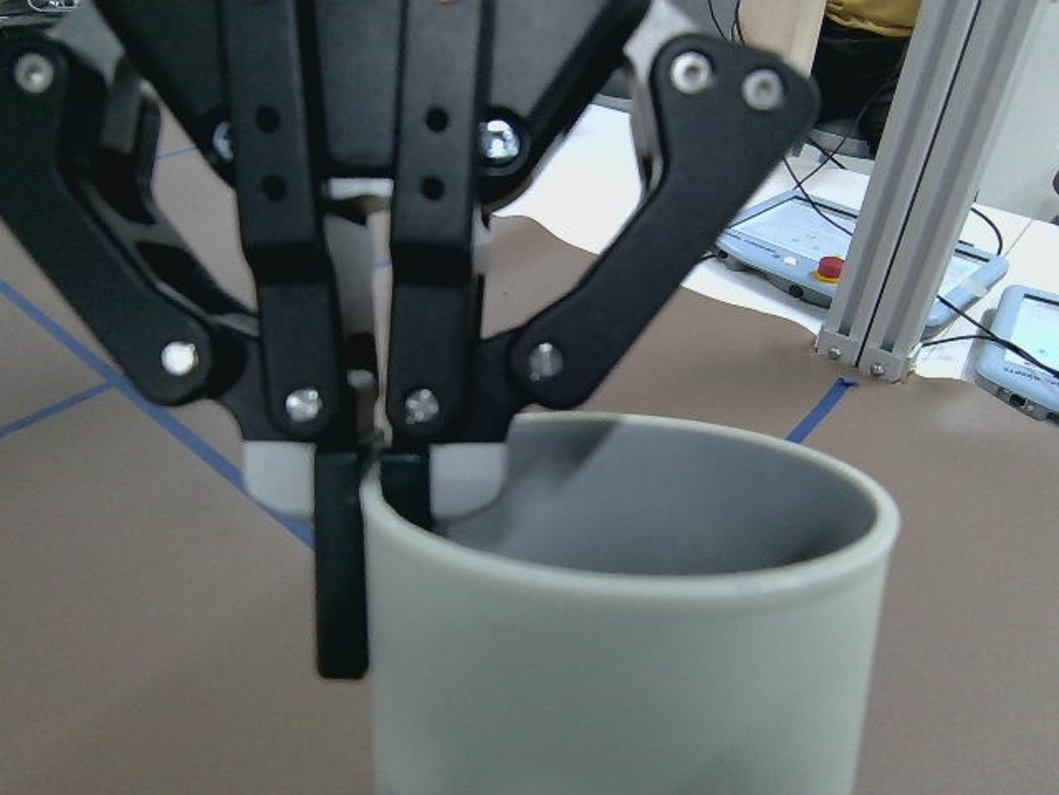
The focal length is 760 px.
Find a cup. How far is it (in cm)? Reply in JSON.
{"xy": [652, 621], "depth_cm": 9.7}
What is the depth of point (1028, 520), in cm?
45.8
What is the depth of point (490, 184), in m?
0.113
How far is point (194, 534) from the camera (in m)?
0.435
